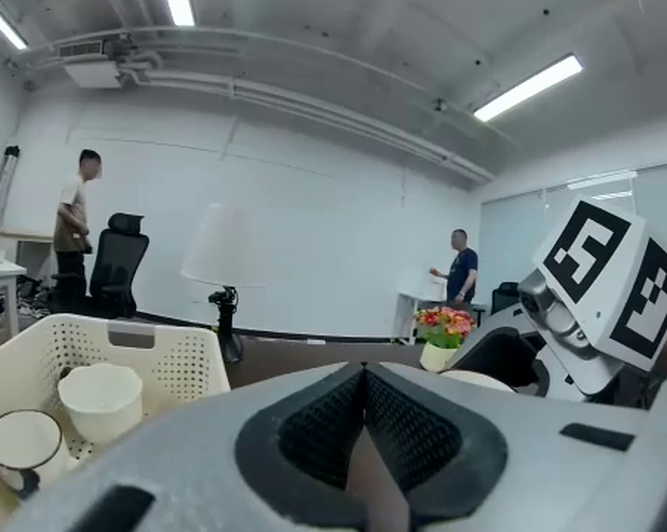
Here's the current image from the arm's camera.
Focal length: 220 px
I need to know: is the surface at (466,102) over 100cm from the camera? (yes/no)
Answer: Yes.
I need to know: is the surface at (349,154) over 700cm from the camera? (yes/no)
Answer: No.
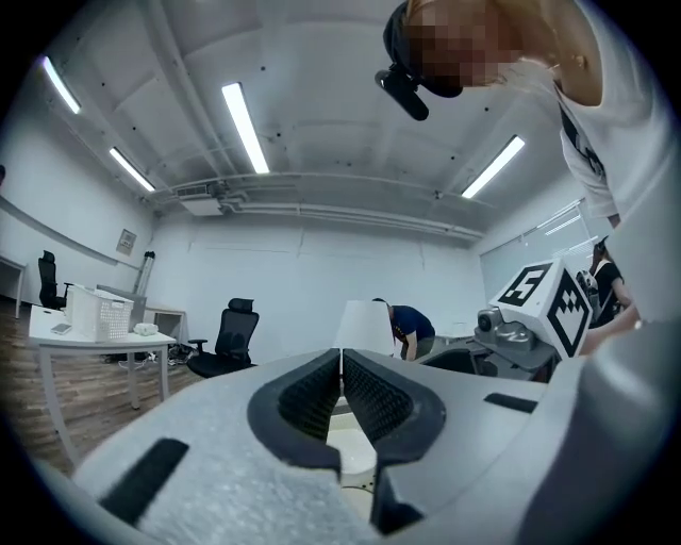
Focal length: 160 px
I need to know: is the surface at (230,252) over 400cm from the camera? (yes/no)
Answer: No.
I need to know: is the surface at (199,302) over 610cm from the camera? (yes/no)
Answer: No.
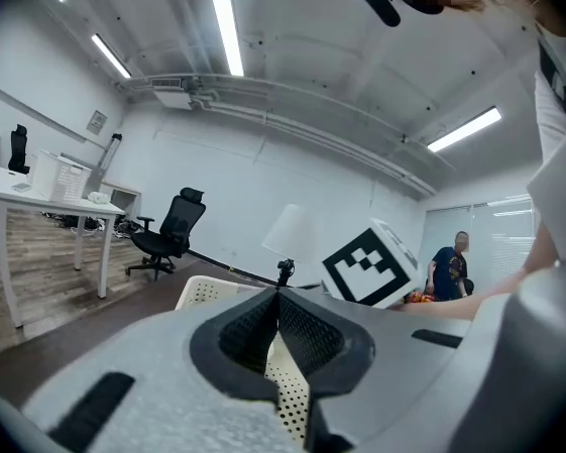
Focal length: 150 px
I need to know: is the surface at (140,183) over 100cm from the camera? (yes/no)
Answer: Yes.
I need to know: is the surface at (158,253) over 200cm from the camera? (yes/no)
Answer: No.
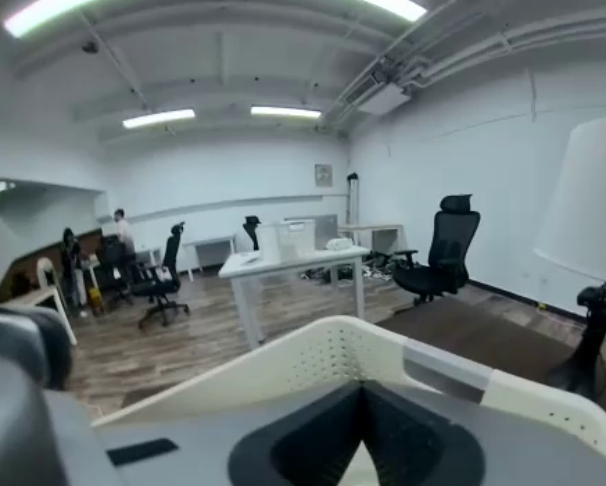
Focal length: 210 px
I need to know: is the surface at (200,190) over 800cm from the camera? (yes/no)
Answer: No.
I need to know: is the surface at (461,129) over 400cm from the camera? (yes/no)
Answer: No.
